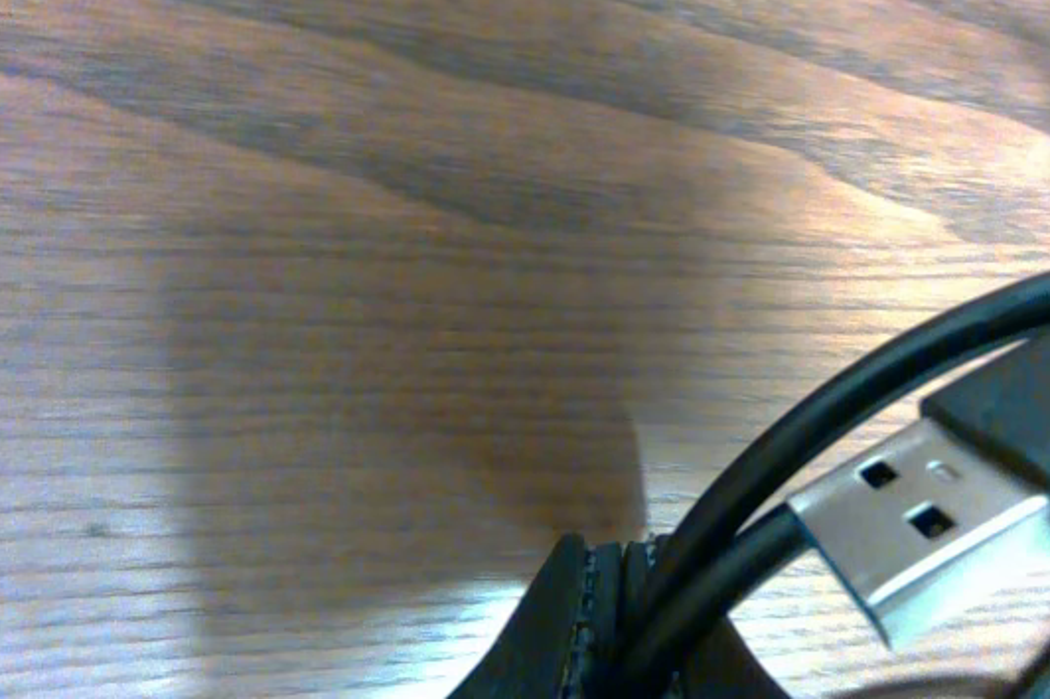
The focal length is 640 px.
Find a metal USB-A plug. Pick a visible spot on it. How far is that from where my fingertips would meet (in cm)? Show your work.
Where the fingertips would meet: pixel (613, 571), depth ≈ 9.5 cm
Metal USB-A plug: pixel (928, 524), depth ≈ 6.1 cm
Forward = object depth - fingertip depth = 6.1 - 9.5 = -3.4 cm
Right of the fingertips ≈ 3.1 cm
Down from the fingertips ≈ -1.7 cm
Straight-line distance = √(forward² + right² + down²) = √((-3.4)² + 3.1² + (-1.7)²) = 4.9 cm
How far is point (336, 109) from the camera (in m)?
0.09
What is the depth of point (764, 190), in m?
0.10
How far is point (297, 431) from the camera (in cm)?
9.1
